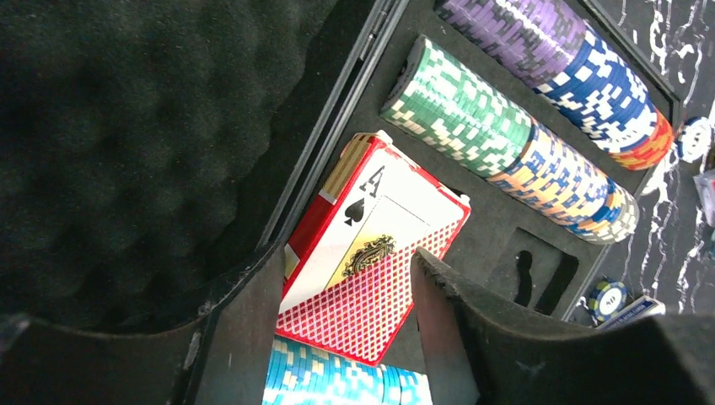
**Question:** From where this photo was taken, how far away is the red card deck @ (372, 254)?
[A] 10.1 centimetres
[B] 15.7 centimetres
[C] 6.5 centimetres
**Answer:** B

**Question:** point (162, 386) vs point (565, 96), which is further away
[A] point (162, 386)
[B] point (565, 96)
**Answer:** B

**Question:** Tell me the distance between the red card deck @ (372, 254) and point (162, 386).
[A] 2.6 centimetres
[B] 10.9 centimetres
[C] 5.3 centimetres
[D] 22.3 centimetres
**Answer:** B

